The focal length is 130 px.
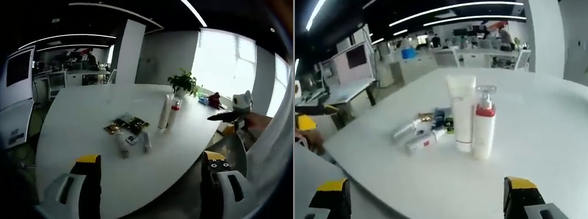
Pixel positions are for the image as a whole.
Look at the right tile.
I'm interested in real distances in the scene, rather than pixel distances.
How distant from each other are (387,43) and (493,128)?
5395 millimetres

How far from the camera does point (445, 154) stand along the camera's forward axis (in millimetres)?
324

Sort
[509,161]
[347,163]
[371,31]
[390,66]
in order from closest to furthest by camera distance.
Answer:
[509,161] → [347,163] → [390,66] → [371,31]

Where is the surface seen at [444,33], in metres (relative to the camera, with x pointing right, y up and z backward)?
(0.193, 3.107, -4.832)

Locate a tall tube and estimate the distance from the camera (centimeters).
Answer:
(461, 112), 27.3 centimeters

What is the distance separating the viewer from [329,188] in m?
0.058

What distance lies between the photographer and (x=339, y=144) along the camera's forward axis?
1.352 ft

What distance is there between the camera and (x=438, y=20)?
451.4cm

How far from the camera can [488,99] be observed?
231 mm

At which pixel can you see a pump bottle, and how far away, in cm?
(484, 129), 25.2 cm

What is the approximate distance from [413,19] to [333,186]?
5.760m

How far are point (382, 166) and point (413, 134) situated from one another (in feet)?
0.488

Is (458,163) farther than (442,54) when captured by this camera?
No

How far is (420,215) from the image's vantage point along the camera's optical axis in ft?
0.615

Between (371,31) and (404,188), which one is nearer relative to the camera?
(404,188)

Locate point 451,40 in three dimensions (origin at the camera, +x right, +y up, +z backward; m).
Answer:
(0.482, 2.791, -4.940)

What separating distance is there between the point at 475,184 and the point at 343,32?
0.824 m

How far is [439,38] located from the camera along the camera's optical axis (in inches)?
193.57

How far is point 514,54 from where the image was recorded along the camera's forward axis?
7.163 ft
